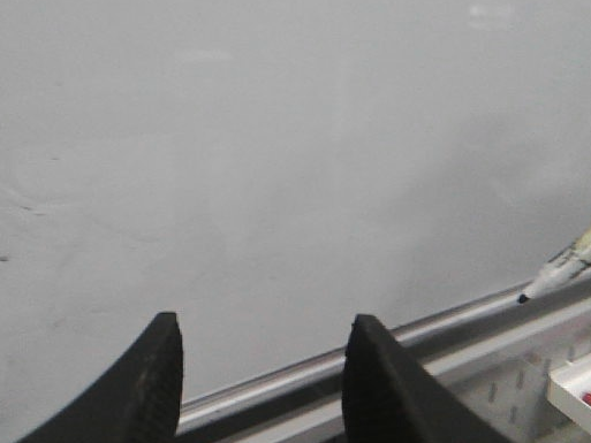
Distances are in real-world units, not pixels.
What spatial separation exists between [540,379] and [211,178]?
458 mm

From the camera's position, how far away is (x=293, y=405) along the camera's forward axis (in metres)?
0.42

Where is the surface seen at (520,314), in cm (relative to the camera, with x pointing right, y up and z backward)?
(20.4, -8.4, -53.6)

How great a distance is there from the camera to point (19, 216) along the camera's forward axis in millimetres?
265

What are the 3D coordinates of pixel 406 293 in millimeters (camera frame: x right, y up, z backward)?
(82, -54, -434)

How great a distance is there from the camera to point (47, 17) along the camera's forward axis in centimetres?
24.2

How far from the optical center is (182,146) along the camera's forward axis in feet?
0.97

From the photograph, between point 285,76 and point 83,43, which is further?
point 285,76

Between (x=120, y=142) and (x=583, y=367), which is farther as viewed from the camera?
(x=583, y=367)

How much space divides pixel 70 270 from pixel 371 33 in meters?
0.21

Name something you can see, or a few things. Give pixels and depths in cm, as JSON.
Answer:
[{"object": "whiteboard", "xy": [244, 112], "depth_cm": 30.8}]

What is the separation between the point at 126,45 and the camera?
10.35 inches

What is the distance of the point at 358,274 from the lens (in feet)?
1.31

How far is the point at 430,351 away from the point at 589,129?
229 millimetres

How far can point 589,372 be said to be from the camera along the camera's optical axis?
641 millimetres

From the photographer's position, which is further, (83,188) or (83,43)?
(83,188)

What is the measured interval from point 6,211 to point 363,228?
0.22 meters

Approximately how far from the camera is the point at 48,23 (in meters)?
0.24
